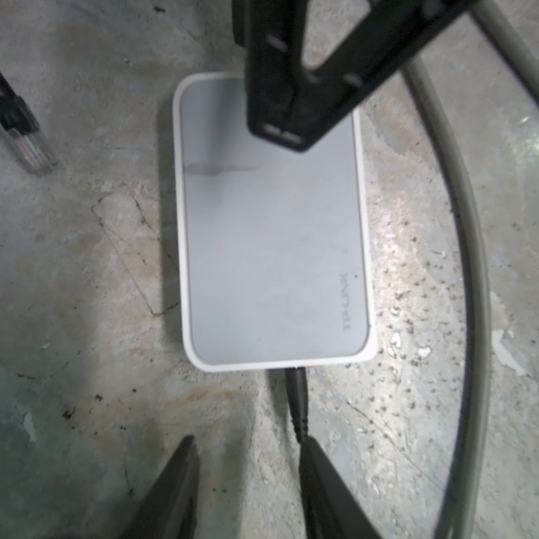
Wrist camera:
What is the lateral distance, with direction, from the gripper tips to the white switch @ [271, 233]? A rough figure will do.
right: 0.01 metres
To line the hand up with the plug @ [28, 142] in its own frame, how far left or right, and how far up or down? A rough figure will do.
left: 0.09 metres, up: 0.08 metres
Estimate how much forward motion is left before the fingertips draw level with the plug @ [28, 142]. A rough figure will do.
0.08 metres
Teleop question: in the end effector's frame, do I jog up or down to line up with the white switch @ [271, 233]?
up
